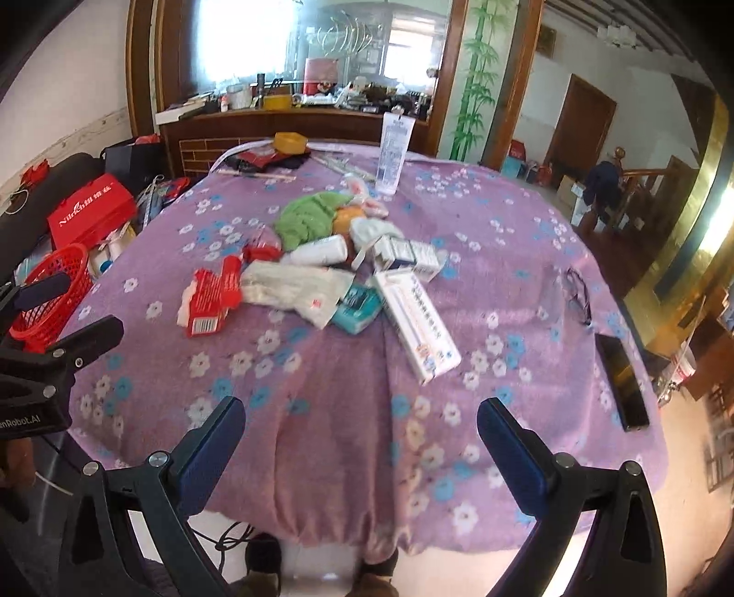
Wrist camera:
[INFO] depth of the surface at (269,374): 0.240 m
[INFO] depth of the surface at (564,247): 0.473 m
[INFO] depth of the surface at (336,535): 0.158 m
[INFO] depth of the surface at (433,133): 0.806 m
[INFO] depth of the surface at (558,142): 2.871 m
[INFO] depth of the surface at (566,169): 2.955 m
